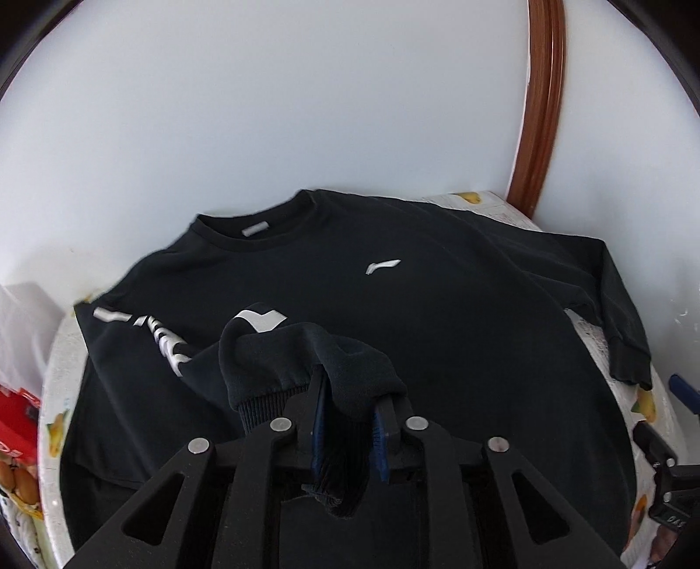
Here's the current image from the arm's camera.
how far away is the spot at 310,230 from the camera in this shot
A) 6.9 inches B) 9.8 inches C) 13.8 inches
C
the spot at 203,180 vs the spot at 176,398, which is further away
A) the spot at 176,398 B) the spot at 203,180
B
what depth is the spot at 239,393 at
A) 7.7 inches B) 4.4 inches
B
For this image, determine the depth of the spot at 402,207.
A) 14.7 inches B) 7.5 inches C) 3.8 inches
A
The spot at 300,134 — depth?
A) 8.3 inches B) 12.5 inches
B
